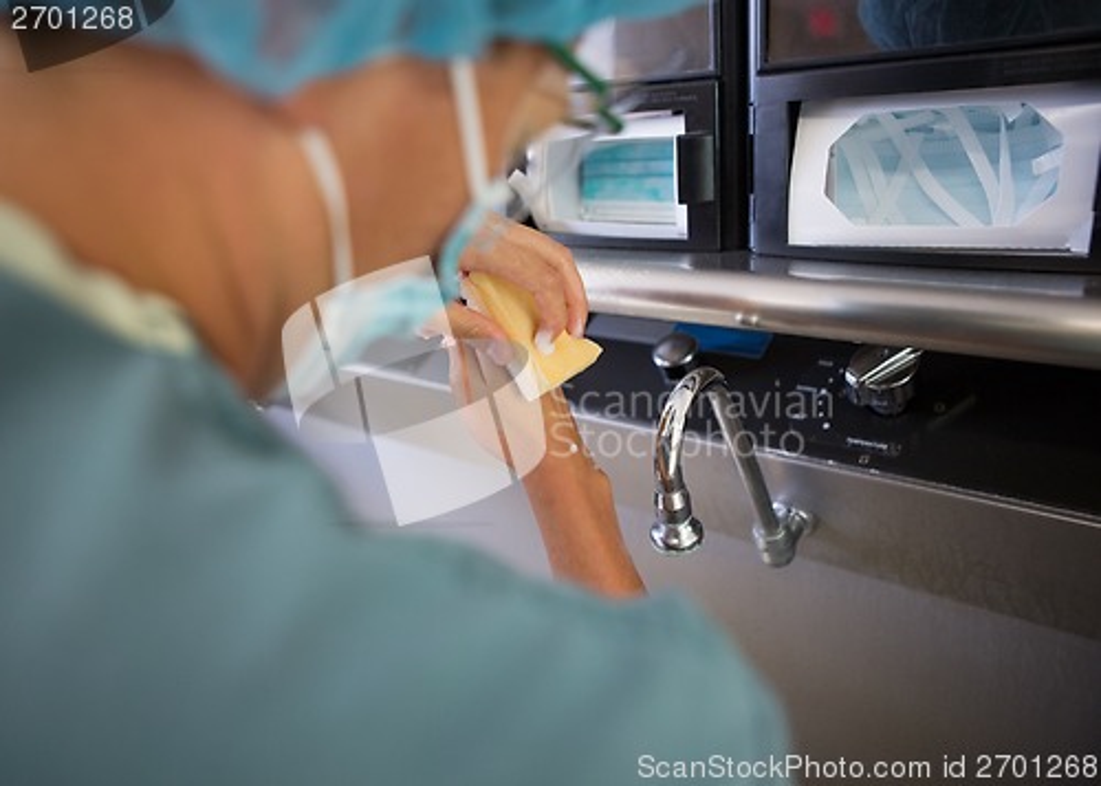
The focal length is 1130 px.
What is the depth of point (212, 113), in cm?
33.0
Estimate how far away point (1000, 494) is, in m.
0.709
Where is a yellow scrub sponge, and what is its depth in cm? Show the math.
Pixel: (522, 335)
Edges: (472, 274), (569, 377)
Span in pixels = sqrt((569 - 472)**2 + (377 - 274)**2) = 141 px
Real span ~ 7.5 cm
Depth = focal length * real span / span in pixels = 1130 * 7.5 / 141 = 60.1 cm
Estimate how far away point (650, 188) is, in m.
0.836
